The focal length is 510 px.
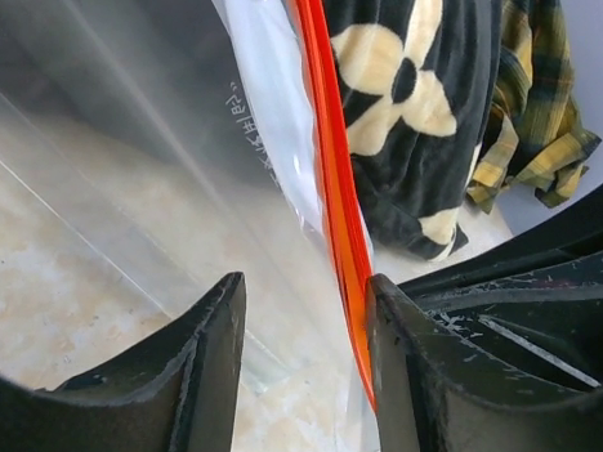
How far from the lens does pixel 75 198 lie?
31.3 cm

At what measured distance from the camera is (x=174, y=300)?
33.6 cm

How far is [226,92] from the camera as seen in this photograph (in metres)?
0.293

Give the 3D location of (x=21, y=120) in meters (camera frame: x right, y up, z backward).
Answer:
(-0.172, 0.065, -0.306)

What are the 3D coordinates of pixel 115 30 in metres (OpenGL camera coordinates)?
(-0.090, 0.095, -0.242)

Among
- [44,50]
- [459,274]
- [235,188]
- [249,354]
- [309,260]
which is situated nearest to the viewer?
[459,274]

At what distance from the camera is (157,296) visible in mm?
328

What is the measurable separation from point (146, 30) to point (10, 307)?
0.165 m

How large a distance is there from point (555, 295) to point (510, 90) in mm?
458

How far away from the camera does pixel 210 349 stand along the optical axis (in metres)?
0.097

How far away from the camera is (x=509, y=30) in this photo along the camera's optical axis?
53.9 cm

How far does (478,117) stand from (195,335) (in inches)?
15.30

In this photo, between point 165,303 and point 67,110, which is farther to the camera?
point 165,303

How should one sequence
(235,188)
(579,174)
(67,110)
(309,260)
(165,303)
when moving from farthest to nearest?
(579,174) → (309,260) → (235,188) → (165,303) → (67,110)

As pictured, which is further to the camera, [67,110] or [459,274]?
[67,110]

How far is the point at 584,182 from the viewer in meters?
0.663

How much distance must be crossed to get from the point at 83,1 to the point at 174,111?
0.272 ft

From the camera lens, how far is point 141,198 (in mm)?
342

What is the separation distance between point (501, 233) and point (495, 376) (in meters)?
0.634

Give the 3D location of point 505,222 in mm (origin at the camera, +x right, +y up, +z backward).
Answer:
(299, 6, -735)

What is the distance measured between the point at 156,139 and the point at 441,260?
0.351 m

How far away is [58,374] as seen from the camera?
277mm

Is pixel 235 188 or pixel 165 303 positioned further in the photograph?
pixel 235 188
